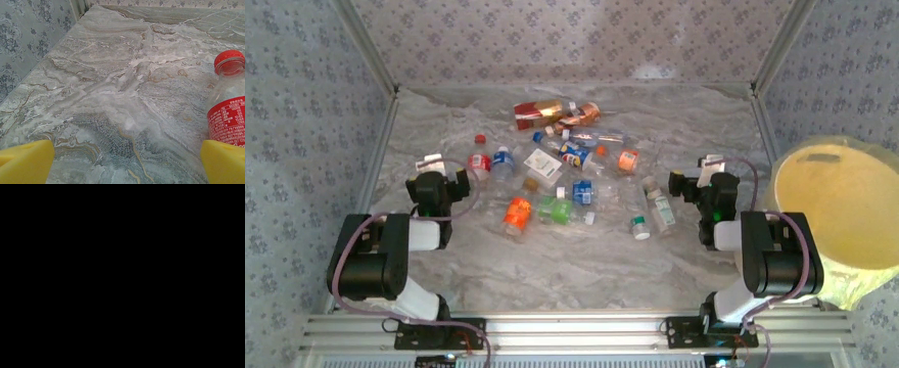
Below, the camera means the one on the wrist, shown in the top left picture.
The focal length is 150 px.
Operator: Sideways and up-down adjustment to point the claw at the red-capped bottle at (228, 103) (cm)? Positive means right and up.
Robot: [+8.2, +1.2]
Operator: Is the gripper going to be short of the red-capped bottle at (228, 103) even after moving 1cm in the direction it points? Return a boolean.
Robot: True
